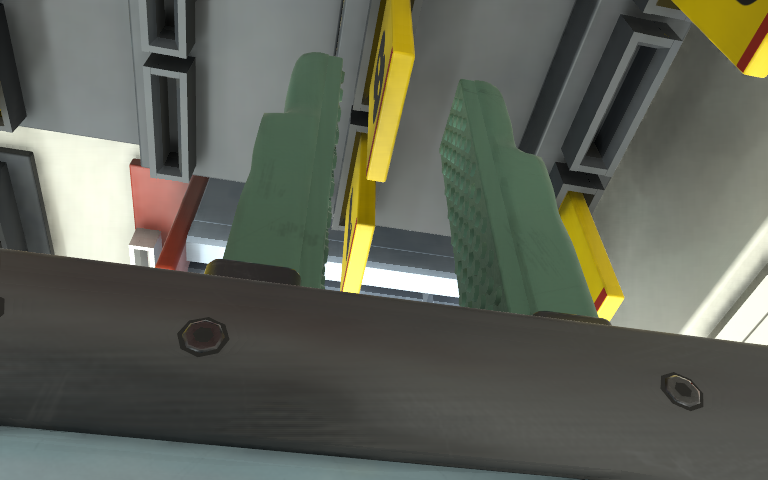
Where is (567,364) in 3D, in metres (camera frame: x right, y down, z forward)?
(0.020, 0.013, 0.066)

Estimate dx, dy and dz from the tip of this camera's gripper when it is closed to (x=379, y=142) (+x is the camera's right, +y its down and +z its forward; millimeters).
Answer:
(-3, 10, -3)

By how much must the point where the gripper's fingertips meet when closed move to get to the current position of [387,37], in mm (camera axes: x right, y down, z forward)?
(-2, -16, 0)

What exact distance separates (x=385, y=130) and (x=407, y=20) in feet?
0.088

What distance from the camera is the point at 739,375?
0.070 meters

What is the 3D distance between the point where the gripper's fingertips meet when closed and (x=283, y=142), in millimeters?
47

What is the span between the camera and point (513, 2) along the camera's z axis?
178 millimetres

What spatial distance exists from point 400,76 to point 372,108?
0.100 ft

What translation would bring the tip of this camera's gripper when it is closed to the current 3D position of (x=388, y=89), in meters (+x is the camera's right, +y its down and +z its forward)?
(-0.001, -0.001, -0.012)

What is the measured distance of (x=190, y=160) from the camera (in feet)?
0.720

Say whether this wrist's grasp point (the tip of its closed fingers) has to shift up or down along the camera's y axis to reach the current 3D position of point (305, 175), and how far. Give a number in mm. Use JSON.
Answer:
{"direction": "down", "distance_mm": 22}

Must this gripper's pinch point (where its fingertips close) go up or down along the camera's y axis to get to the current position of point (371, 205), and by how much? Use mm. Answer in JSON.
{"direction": "down", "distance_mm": 23}

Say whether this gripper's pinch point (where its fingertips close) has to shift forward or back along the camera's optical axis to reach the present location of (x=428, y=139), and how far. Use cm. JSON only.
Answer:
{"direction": "forward", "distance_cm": 5.9}

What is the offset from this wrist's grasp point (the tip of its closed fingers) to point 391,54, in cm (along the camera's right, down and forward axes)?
(-0.1, -0.7, -1.7)

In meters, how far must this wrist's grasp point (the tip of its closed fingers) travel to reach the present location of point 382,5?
0.036

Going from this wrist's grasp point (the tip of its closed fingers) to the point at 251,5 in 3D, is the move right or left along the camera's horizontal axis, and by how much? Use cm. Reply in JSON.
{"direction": "left", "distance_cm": 4.4}

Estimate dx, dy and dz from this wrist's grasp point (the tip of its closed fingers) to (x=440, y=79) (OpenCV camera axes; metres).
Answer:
(0.015, -0.018, 0.044)

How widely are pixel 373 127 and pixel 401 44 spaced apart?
0.024m

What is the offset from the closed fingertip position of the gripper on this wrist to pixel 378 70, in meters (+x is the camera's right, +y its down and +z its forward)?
(-0.004, -0.012, 0.014)

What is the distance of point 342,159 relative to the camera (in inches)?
8.30
